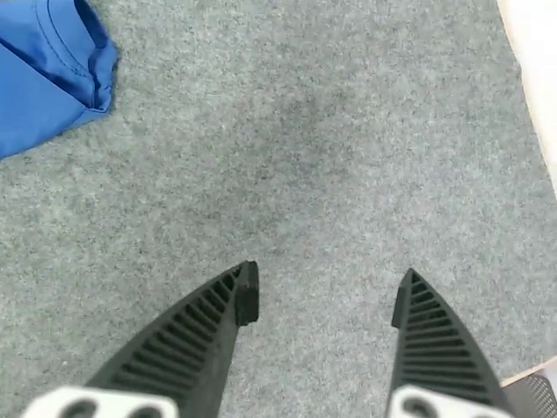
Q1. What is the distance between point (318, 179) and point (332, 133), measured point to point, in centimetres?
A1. Approx. 4.5 centimetres

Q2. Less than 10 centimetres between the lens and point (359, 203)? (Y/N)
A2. N

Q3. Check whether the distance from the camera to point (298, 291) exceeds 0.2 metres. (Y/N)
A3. Y

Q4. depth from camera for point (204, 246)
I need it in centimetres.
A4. Approx. 30.9 centimetres

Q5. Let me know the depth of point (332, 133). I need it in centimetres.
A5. Approx. 35.3 centimetres

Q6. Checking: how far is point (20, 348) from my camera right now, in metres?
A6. Approx. 0.267 metres

